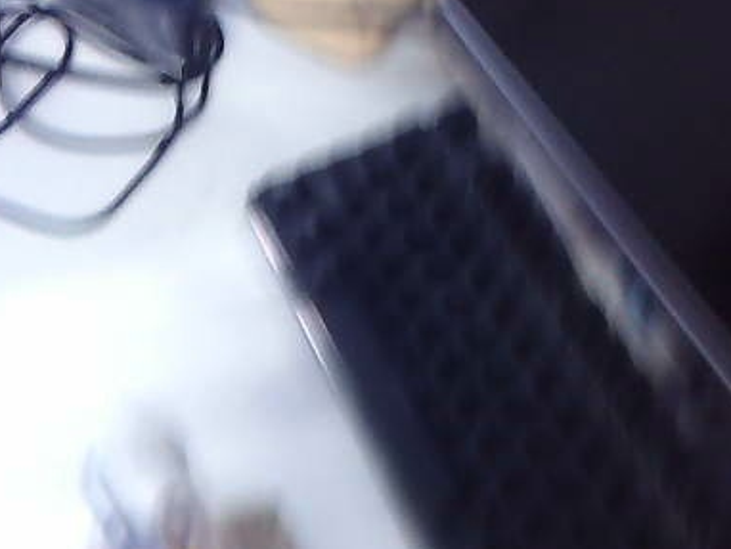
<question>hey which is further back, pixel (299, 251) or pixel (519, 39)
A) pixel (299, 251) B) pixel (519, 39)</question>
<answer>A</answer>
<question>hey which is further back, pixel (123, 322) or pixel (642, 4)
A) pixel (123, 322) B) pixel (642, 4)</question>
<answer>A</answer>
<question>How far off is pixel (62, 318) from whoever took this picture?
A) 0.115 metres B) 0.423 metres C) 0.220 metres</question>
<answer>B</answer>
